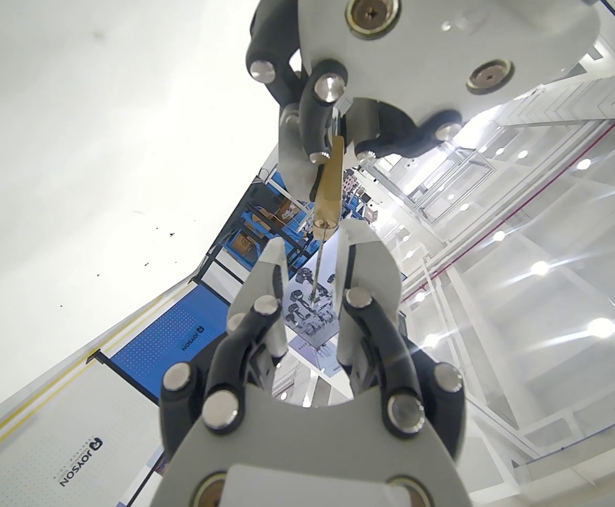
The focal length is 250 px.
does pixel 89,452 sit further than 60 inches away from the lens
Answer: Yes.
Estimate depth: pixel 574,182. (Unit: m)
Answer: Estimated at 3.969 meters.
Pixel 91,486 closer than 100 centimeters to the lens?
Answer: No.
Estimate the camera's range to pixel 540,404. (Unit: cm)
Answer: 300.6 centimeters.
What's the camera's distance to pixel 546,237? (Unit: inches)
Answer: Pixel 546,237 sits about 157.4 inches away.
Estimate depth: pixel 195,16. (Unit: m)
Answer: Somewhere near 0.171 meters.
